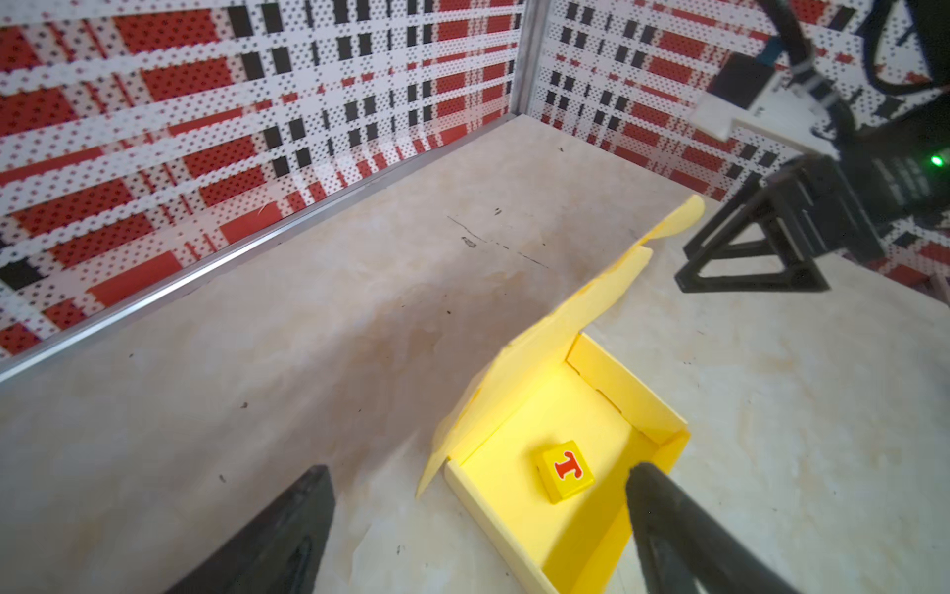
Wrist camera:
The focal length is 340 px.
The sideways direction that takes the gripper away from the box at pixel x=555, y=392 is left.
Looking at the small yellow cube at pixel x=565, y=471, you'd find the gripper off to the left in this shot.
